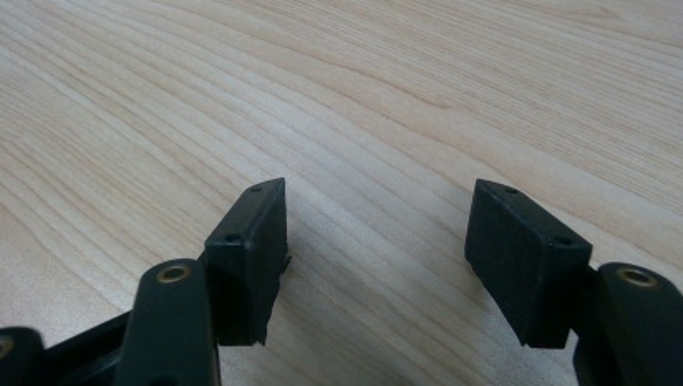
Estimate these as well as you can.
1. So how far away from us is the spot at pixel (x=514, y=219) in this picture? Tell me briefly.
Close to 2.9 in.
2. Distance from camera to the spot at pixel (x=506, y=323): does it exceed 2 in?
yes
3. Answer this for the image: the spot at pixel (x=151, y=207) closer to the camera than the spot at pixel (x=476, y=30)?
yes
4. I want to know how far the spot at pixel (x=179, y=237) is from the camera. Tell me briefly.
The depth is 4.4 in.
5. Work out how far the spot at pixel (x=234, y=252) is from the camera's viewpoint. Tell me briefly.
Around 2.5 in.
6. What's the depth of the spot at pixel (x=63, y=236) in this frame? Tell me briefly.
Maybe 4.4 in.
